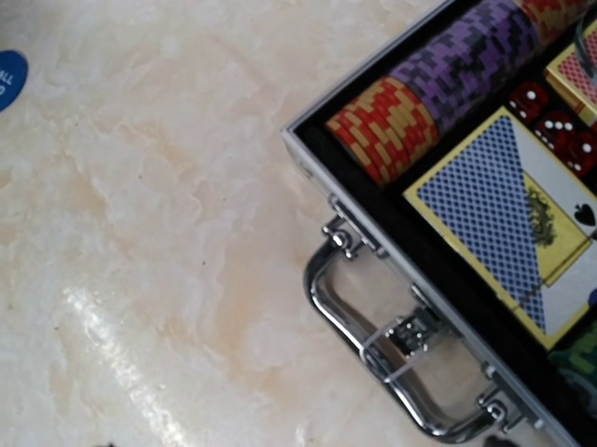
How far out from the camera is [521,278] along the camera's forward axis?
18.4 centimetres

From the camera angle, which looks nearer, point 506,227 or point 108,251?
point 506,227

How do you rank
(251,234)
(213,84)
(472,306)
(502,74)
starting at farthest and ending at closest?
(213,84) → (251,234) → (502,74) → (472,306)

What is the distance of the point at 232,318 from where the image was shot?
225mm

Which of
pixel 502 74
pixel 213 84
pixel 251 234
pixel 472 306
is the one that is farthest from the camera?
pixel 213 84

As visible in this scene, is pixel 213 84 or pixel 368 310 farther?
pixel 213 84

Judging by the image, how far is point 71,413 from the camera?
0.224 metres

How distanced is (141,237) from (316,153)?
4.12 inches

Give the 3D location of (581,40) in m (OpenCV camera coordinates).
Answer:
(0.139, -0.088, 0.200)

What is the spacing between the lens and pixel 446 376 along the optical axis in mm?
202

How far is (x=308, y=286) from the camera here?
0.210 m

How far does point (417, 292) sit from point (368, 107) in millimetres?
78

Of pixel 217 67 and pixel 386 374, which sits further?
pixel 217 67

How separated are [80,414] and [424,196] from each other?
20.1cm

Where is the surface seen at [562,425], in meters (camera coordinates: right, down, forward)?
(0.104, 0.078, 0.161)

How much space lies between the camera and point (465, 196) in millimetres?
196

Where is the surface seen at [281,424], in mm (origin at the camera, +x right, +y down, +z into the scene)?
(-6, 92, 209)

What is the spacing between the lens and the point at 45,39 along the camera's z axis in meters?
0.290

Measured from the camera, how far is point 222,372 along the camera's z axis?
219mm

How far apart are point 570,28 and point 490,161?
3.44 inches

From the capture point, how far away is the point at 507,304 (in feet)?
0.599

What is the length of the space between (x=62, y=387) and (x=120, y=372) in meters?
0.036

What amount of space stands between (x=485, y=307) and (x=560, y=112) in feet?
0.346
